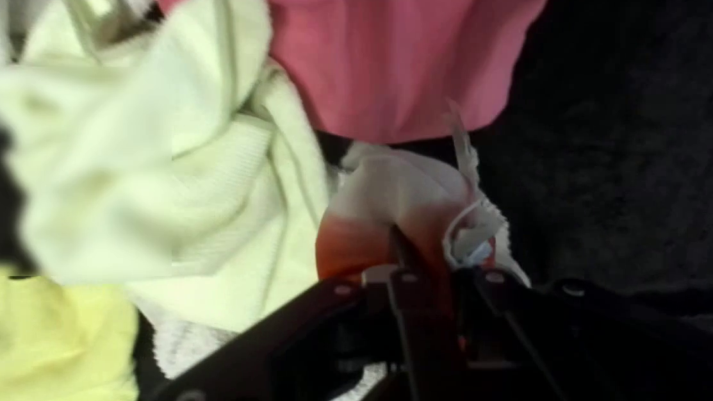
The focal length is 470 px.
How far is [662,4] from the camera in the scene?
0.244 meters

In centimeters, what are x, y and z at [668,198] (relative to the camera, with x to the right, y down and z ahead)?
(18.9, -0.1, 29.2)

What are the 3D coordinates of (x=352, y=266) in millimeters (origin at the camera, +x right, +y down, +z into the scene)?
(-1, 21, 150)

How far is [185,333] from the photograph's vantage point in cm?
30.8

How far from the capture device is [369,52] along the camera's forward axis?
0.738 ft

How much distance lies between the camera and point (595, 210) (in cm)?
29.8

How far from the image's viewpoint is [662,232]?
302mm

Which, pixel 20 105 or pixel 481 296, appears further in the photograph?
pixel 20 105

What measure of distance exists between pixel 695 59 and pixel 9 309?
46.9 cm

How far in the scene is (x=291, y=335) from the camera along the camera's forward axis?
0.103 meters

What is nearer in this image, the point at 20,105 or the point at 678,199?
the point at 20,105

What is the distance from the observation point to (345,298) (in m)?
0.120

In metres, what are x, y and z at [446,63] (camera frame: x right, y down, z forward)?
(0.045, -0.070, 0.240)

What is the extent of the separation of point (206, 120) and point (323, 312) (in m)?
0.132

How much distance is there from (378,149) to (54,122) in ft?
0.549

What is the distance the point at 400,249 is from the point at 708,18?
0.744 ft

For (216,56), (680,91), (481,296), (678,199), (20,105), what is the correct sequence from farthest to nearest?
(678,199) → (680,91) → (20,105) → (216,56) → (481,296)

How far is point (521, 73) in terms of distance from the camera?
264 millimetres

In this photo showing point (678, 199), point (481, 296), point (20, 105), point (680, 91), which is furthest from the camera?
point (678, 199)

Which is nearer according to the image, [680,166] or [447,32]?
[447,32]

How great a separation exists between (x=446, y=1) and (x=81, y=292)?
0.318 metres

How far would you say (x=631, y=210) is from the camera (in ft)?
0.974

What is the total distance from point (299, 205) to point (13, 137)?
0.498ft
